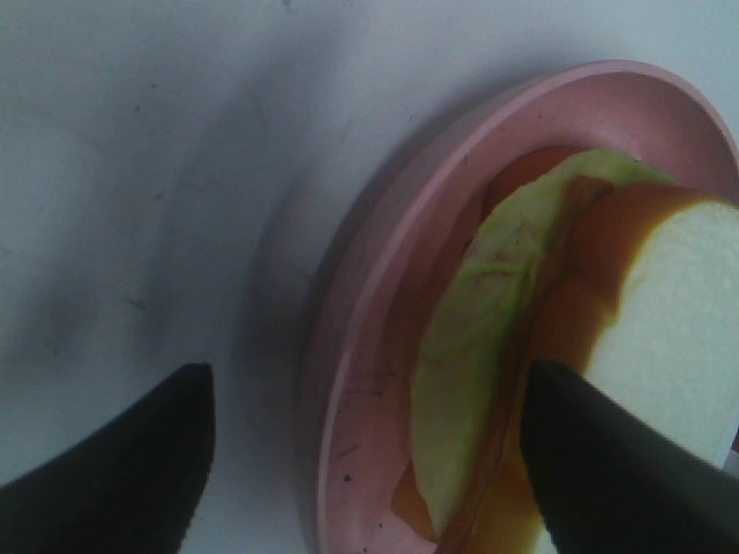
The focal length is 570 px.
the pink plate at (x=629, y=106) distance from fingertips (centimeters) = 13
